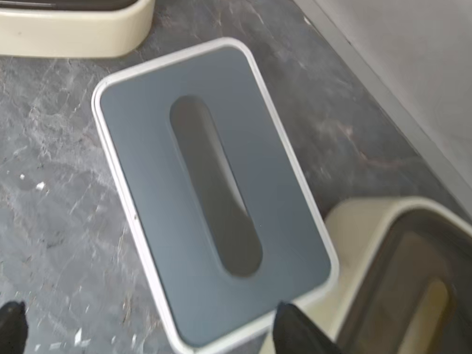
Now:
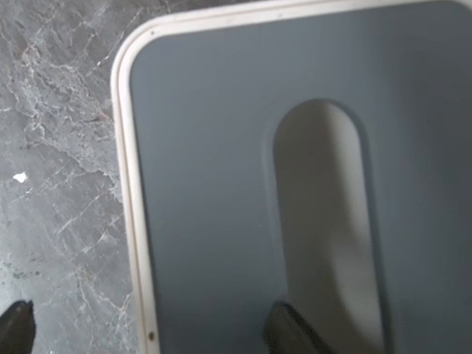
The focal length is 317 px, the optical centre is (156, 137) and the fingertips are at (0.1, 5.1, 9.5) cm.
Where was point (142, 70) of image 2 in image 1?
[105, 101]
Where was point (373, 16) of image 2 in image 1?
[200, 58]
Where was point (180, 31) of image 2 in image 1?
[119, 80]
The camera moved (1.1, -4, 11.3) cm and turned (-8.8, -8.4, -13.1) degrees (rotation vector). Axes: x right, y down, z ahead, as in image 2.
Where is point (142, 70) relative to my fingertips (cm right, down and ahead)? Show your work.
In image 1: (105, 101)
Lens distortion: small
Corrected for the turn = (105, 101) rotated by (8.8, 8.4, 13.1) degrees = (166, 46)
Parallax in x = 166 − 142 = 24 px
Pixels from centre = 166 − 156 = 10 px
Depth = (focal length × move right − pixels from centre × move ahead) / parallax = (317 × 1.1 − 10 × 11.3) / 24 = (348.7 − 113) / 24 = 235.7 / 24 = 9.8 cm
Right of the camera ≈ -0.4 cm
Down from the camera ≈ -1.9 cm
From the fingertips = (right, down, depth) − fingertips = (-0.4, -1.9, 9.8) − (0.1, 5.1, 9.5) = (-0.5, -7.0, 0.3) cm
Is that point where the fingertips would close? no
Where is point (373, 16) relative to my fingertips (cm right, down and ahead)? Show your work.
In image 1: (200, 58)
Lens distortion: small
Corrected for the turn = (200, 58) rotated by (8.8, 8.4, 13.1) degrees = (276, 19)
Parallax in x = 276 − 373 = -97 px
Pixels from centre = 276 − 156 = 120 px
Depth = (focal length × move right − pixels from centre × move ahead) / parallax = (317 × 1.1 − 120 × 11.3) / (-97) = (348.7 − 1356) / (-97) = -1007.3 / (-97) = 10.4 cm
Right of the camera ≈ 7.2 cm
Down from the camera ≈ -3.7 cm
From the fingertips = (right, down, depth) − fingertips = (7.2, -3.7, 10.4) − (0.1, 5.1, 9.5) = (7.1, -8.8, 0.9) cm
Is that point where the fingertips would close? no
